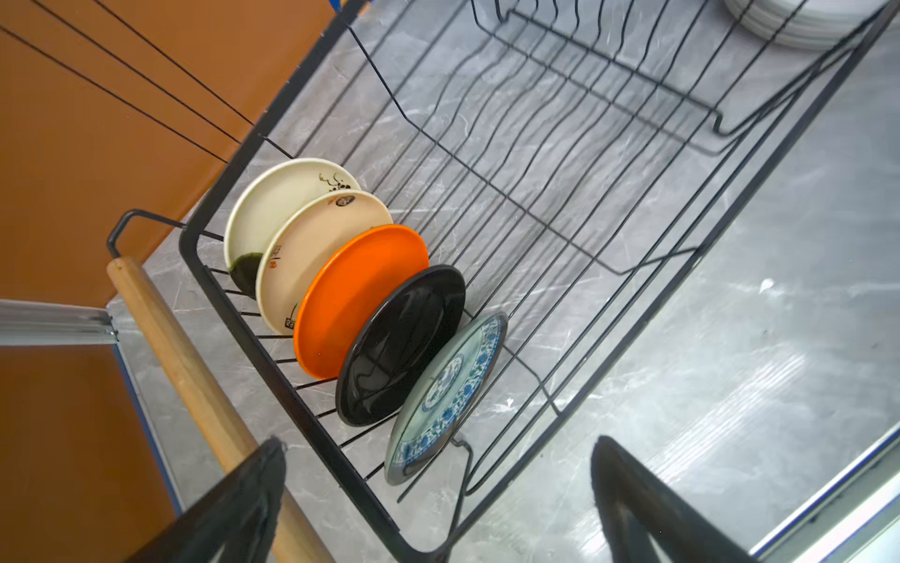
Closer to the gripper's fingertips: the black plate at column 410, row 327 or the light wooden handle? the light wooden handle
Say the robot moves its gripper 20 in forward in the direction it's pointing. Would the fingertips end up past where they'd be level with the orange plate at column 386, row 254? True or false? true
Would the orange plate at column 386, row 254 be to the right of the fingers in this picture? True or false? false
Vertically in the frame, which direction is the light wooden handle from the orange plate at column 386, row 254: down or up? down
